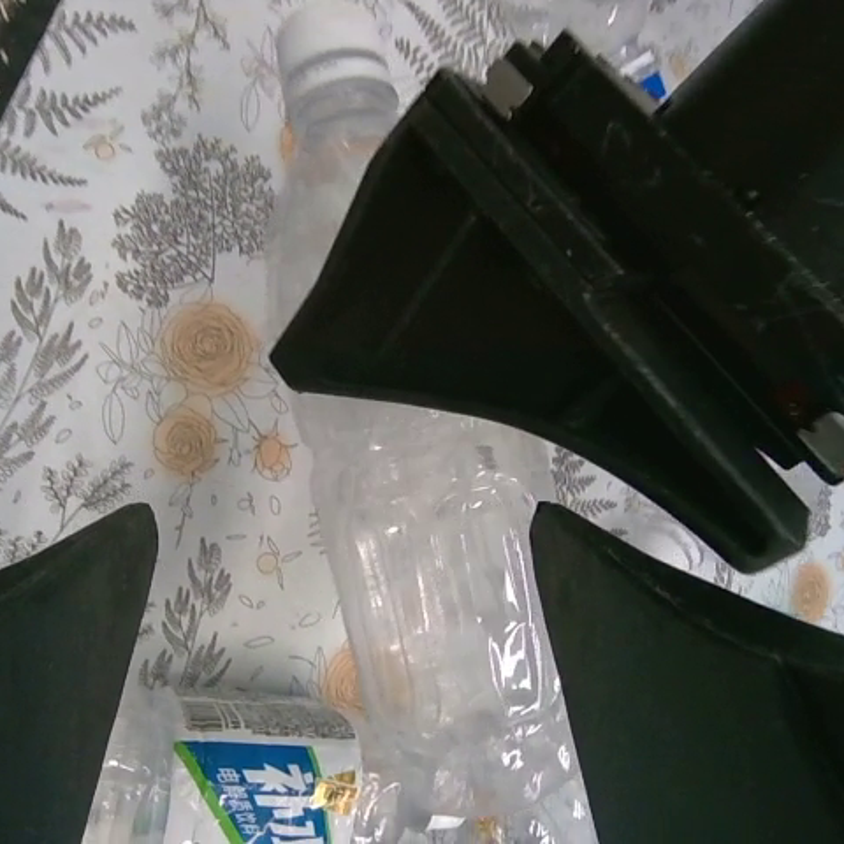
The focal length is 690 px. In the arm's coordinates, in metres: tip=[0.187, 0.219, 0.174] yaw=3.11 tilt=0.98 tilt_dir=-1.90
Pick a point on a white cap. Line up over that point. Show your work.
White cap: pixel (331, 43)
Going straight down, the gripper lands at: (195, 490)
Offset right in the picture ≈ 0.010 m
Offset up in the picture ≈ 0.127 m
Picture right, in the arm's axes = (cos(yaw), sin(yaw)) = (cos(3.11), sin(3.11)) = (-1.000, 0.032)
Picture up, in the arm's axes = (-sin(yaw), cos(yaw)) = (-0.032, -1.000)
Move = offset right × picture right + offset up × picture up = 0.010 × (-1.000, 0.032) + 0.127 × (-0.032, -1.000) = (-0.014, -0.127) m
New position = tip + move = (0.187, 0.219) + (-0.014, -0.127) = (0.173, 0.092) m
Length of the move = √((-0.014)² + (-0.127)²) = 0.128 m
Already lined up (within 0.02 m)? 0.128 ≥ 0.02, so no
